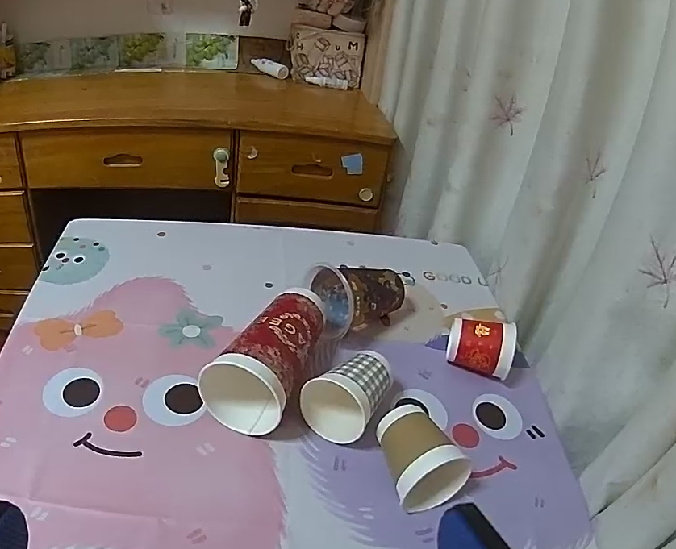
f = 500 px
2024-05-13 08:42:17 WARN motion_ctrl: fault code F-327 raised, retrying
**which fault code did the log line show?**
the fault code was F-327.

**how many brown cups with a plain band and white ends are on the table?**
there is one.

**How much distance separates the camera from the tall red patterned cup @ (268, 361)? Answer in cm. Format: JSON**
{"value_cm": 53.0}

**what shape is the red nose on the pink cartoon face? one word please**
round

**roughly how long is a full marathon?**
a marathon is about 42.2 kilometres long.

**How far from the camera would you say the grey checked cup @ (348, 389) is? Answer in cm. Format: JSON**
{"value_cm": 52.8}

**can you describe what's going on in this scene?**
several cups are lying on their sides on a table with a cartoon-patterned cover. behind it there's a wooden desk with drawers, and a pale curtain with a leafy print hangs on the right.

